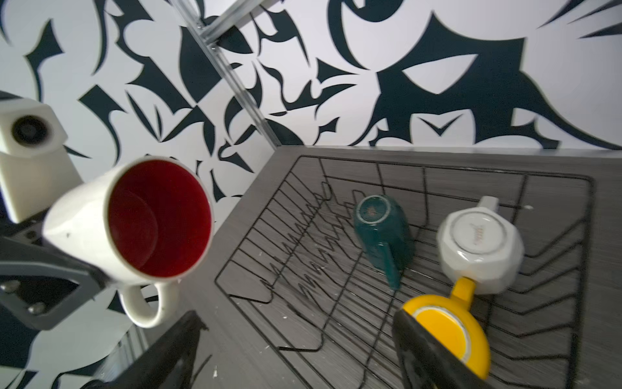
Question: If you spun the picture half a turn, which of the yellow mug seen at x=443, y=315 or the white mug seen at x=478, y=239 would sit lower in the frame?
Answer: The white mug

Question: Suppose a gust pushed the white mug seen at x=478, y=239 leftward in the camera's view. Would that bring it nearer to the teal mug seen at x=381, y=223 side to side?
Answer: Yes

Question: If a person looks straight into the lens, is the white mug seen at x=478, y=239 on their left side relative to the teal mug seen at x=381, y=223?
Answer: Yes

